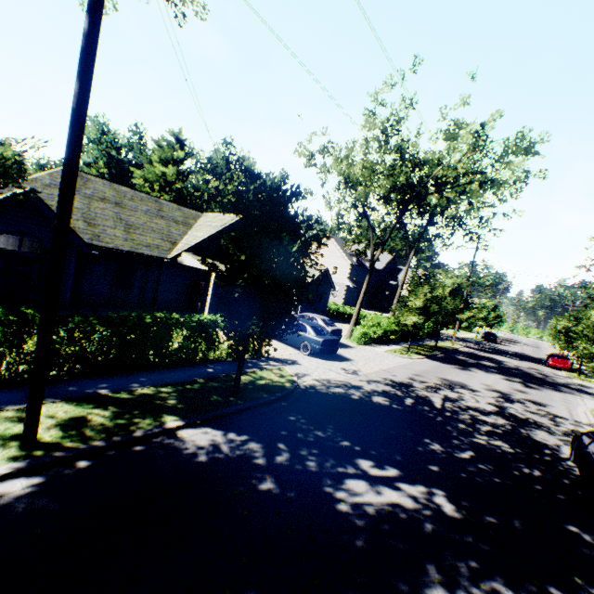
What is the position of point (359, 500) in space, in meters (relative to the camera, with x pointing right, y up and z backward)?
(1.22, -3.96, -5.77)

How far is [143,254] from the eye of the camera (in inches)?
720

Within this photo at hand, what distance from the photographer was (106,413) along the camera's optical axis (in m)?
6.73

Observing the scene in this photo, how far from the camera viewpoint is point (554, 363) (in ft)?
102

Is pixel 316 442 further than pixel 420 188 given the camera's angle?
No

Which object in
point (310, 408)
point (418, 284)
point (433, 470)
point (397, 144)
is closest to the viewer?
point (433, 470)

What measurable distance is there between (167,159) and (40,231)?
44.1 m

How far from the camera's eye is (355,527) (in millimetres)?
5090

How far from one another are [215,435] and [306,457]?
2174 millimetres

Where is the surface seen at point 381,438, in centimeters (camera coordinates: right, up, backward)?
(241, -402, -845)

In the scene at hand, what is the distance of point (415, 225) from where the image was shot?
74.2 ft

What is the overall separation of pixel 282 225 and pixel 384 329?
18.4 m

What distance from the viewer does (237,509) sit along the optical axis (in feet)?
16.3

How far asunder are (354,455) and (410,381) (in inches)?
345

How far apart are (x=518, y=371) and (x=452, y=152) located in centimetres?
1919

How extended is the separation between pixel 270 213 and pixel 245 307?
2674 mm

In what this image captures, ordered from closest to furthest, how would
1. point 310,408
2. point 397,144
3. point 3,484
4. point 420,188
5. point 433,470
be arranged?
point 3,484 < point 433,470 < point 310,408 < point 397,144 < point 420,188

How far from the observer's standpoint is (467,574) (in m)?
4.65

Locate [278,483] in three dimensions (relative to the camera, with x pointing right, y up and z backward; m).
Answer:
(-0.35, -3.63, -5.80)

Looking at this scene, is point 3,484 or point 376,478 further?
point 376,478

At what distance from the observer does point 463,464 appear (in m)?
7.96

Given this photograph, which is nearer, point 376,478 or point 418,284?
point 376,478

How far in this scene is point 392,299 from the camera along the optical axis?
57.0 m
